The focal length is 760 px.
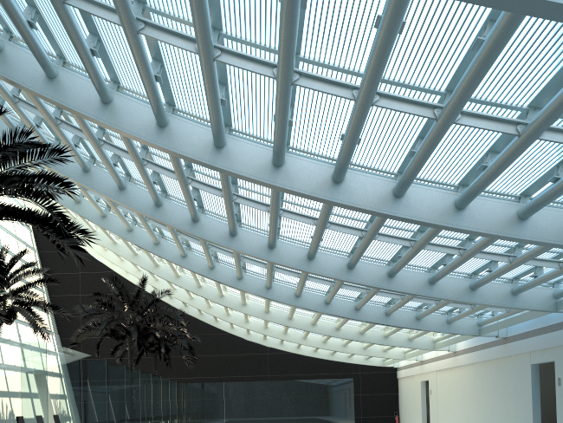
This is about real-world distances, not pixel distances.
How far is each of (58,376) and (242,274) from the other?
32.4 ft

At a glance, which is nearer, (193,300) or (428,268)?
(428,268)

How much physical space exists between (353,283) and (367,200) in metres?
6.17

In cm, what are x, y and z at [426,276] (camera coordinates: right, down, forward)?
(338, 151, 1800)

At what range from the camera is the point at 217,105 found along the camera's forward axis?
35.0 feet

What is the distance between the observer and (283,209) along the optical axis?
1521 cm

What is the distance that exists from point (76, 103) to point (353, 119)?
4883 mm

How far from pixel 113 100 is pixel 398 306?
474 inches

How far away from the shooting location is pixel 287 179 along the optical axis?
12132 mm

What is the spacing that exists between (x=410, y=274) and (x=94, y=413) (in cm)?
832

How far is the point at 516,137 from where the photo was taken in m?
9.43

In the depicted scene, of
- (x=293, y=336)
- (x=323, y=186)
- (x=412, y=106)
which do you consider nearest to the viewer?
(x=412, y=106)

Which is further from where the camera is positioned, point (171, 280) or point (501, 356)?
point (171, 280)

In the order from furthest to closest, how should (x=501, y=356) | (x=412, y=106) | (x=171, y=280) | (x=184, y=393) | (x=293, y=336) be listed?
(x=184, y=393), (x=293, y=336), (x=171, y=280), (x=501, y=356), (x=412, y=106)

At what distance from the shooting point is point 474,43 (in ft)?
25.7

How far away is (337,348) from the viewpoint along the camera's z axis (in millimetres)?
35550

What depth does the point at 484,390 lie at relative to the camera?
26.0 meters

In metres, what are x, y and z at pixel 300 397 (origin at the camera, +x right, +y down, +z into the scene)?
(1.08, 9.89, 40.10)

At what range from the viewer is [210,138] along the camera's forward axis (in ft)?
40.2

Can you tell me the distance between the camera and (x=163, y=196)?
723 inches

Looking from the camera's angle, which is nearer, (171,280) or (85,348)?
(171,280)

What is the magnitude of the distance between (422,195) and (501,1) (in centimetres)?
608

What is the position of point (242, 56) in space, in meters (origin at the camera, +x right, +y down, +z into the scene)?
(-0.47, -1.74, 9.42)
